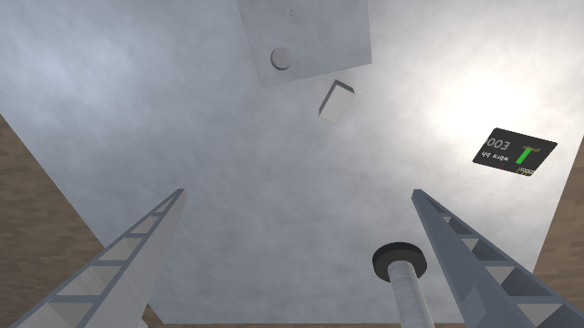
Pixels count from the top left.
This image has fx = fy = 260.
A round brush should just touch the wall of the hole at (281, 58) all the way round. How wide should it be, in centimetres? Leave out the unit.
2.6
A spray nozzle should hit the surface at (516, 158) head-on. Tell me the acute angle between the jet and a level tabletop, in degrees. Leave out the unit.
90
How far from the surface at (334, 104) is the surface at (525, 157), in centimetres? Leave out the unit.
27.4
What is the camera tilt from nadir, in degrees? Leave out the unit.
31
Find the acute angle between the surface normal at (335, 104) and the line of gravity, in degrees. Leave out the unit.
0
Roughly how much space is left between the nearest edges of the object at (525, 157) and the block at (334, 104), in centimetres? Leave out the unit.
19.2
